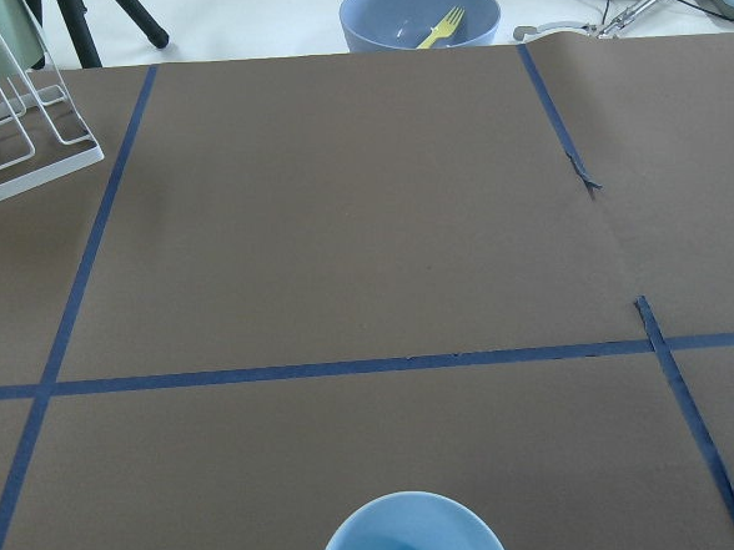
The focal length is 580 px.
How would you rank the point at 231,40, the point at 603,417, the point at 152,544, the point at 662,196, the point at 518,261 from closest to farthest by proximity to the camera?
the point at 152,544, the point at 603,417, the point at 518,261, the point at 662,196, the point at 231,40

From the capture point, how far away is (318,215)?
474 millimetres

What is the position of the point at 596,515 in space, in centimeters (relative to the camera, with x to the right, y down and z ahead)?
(12.5, 13.1, 31.1)

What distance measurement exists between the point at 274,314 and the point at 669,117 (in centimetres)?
41.6

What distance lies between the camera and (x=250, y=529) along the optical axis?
31.4 centimetres

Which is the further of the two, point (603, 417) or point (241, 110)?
point (241, 110)

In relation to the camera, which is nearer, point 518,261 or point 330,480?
point 330,480

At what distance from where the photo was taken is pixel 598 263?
1.410 ft

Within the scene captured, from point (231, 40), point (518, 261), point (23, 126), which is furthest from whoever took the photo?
point (231, 40)

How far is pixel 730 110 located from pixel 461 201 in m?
0.296

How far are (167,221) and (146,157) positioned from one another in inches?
3.62

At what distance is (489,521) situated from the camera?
312 mm

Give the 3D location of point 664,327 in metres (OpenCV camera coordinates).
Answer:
(0.202, 0.036, 0.391)

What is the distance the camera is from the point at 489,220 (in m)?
0.464

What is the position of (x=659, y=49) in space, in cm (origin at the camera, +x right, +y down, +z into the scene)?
(31.7, -24.5, 62.6)

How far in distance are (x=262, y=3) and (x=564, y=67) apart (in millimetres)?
560

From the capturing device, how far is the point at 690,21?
2.874 feet

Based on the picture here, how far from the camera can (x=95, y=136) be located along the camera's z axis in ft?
1.810

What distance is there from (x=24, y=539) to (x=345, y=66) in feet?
1.653

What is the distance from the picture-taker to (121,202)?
1.610 feet

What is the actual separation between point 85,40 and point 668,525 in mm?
772

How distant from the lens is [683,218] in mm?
458
